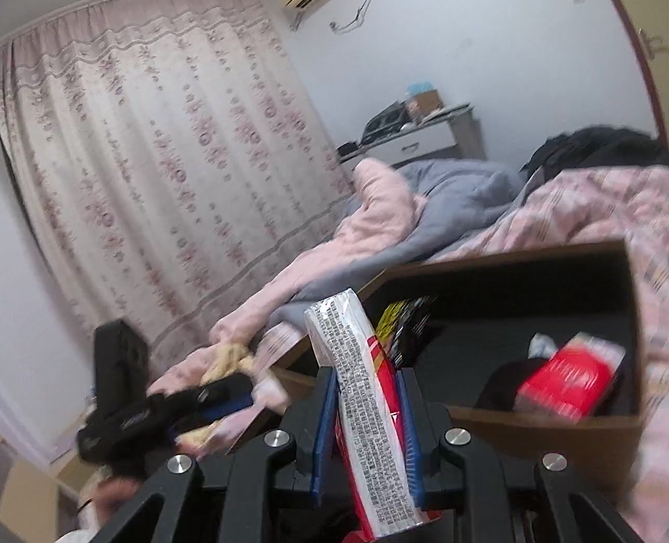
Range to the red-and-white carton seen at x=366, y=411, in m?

The camera is 0.105 meters from the red-and-white carton seen at x=366, y=411.

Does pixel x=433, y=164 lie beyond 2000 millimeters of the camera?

no

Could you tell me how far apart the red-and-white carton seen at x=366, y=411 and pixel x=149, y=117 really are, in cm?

Just about 170.6 centimeters.

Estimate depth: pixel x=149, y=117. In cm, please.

Depth: 127.2 centimeters.

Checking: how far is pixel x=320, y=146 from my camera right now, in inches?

Maybe 82.8 inches.

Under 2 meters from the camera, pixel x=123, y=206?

yes

